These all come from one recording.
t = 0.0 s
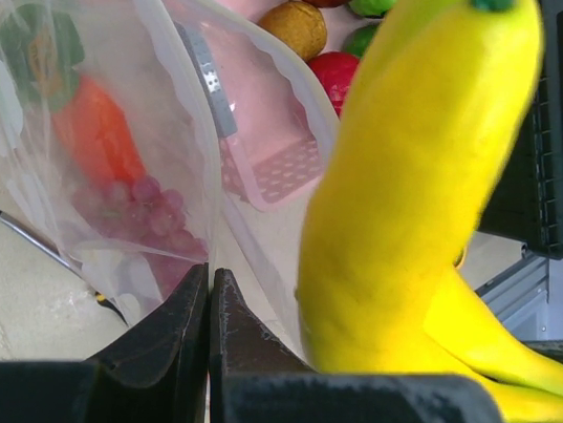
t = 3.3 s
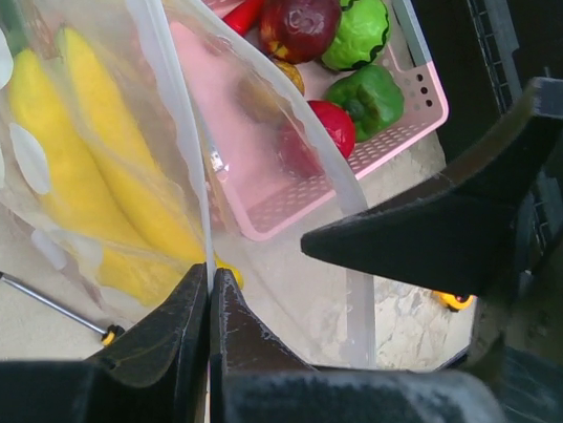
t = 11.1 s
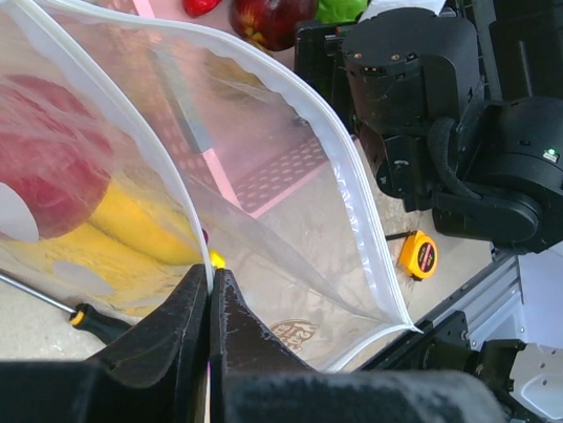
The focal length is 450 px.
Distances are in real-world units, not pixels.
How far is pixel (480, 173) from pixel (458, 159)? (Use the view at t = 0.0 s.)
0.5 cm.
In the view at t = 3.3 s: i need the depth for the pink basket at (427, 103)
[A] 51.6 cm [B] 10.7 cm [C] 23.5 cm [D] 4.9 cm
A
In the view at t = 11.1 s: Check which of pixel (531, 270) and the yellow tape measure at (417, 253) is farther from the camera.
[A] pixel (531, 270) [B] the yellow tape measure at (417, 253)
A
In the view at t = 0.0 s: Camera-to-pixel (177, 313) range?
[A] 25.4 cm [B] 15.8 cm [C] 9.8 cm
C
